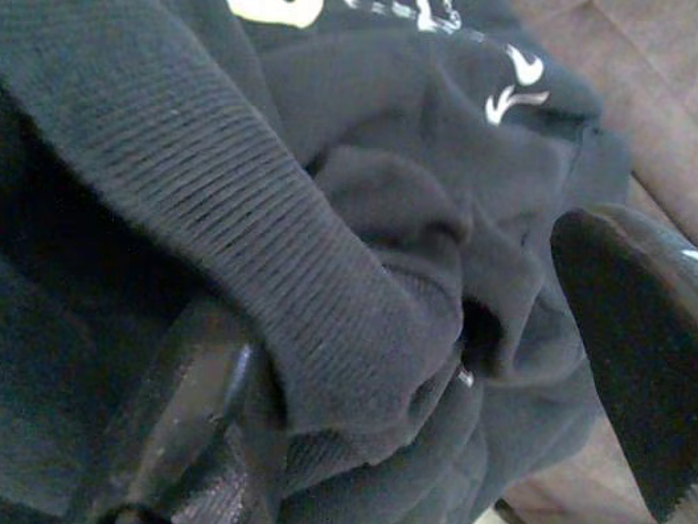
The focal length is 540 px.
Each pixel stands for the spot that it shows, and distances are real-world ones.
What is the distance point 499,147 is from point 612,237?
81 mm

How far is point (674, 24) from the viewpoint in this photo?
78.7 cm

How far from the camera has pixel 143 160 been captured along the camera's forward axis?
6.4 centimetres

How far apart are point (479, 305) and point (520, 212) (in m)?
0.050

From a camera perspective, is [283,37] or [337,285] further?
[283,37]

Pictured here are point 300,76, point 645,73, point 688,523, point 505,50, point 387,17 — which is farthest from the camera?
point 645,73

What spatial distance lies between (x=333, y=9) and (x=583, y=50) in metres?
0.830

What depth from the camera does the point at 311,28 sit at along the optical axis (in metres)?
0.129

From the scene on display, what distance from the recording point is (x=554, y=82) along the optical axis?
210mm

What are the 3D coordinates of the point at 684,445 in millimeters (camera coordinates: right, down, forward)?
(41, 23, 65)

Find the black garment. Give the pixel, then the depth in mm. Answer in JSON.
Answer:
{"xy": [232, 228], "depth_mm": 66}

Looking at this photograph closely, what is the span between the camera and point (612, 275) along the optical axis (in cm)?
8.1

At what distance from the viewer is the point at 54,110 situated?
6.3 centimetres

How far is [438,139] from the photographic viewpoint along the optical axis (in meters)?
0.138

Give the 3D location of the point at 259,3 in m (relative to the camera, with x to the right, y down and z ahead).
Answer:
(-0.021, -0.062, 0.126)

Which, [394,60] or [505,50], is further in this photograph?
[505,50]

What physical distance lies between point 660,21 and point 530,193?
0.821 metres

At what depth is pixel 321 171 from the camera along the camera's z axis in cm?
10.3
